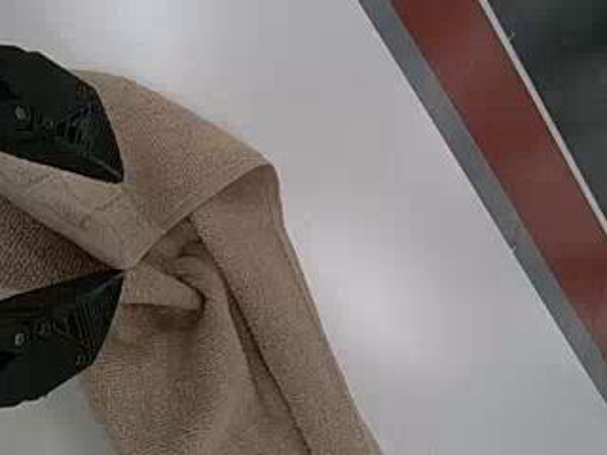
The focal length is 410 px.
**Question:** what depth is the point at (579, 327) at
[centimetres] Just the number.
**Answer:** 241

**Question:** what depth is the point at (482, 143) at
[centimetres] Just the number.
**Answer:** 217

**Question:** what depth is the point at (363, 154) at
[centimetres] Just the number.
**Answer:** 37

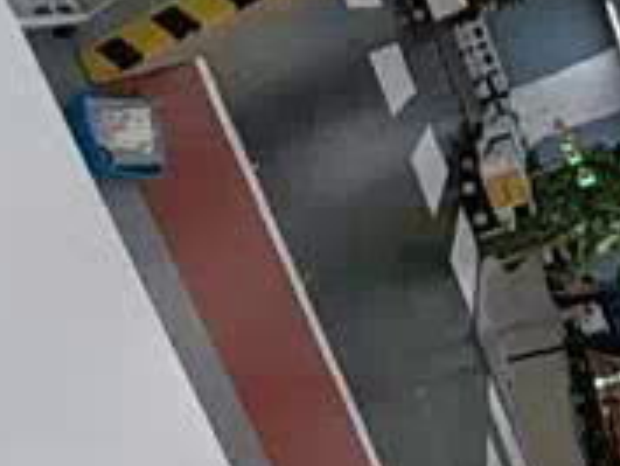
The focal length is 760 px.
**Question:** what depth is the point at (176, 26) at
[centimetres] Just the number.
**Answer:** 204

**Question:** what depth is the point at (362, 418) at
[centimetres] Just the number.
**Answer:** 334

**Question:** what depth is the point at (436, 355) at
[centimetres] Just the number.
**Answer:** 505

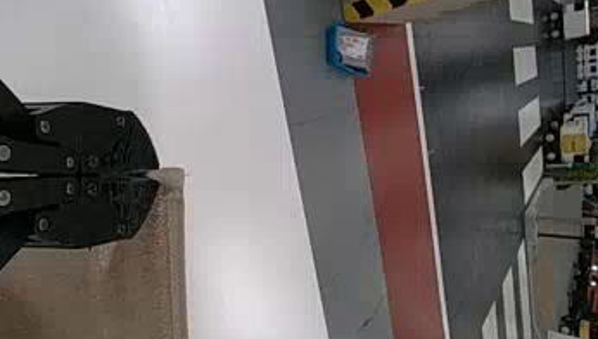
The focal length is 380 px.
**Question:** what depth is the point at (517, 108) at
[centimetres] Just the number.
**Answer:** 566

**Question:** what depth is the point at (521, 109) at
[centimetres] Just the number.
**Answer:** 586

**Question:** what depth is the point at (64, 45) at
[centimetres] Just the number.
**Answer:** 31

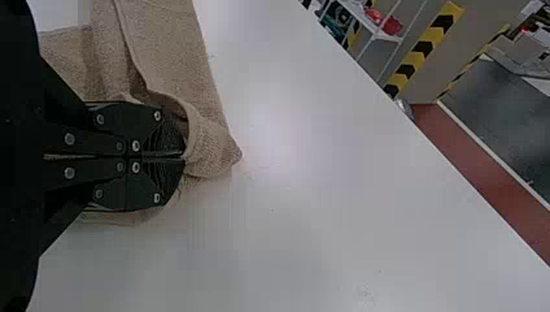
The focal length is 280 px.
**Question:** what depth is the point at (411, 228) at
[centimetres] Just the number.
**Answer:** 29

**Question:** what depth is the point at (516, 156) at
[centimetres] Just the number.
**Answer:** 262

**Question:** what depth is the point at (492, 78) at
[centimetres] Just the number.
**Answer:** 425

